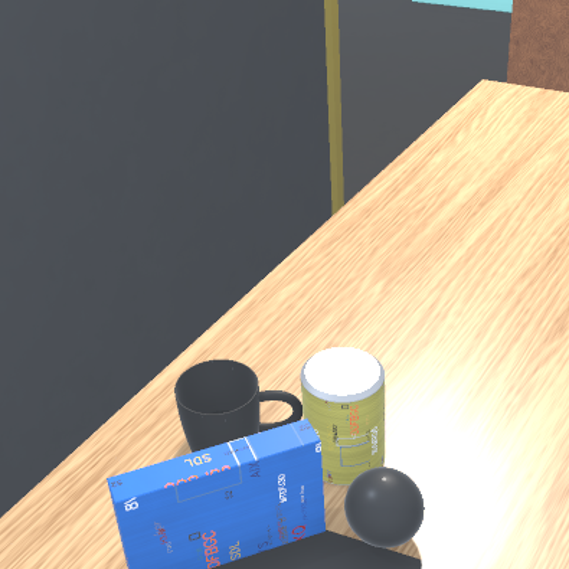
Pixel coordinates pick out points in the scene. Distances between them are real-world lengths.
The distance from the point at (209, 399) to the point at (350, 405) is 187 mm.
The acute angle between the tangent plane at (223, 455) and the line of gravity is 90 degrees.
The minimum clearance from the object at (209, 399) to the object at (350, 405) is 8 mm.
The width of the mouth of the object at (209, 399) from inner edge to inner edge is 78 mm.
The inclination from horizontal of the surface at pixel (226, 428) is 88 degrees.
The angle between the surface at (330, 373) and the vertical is 90 degrees.
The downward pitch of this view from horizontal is 35 degrees.
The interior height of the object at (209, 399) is 62 mm.
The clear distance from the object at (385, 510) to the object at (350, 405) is 25 mm.
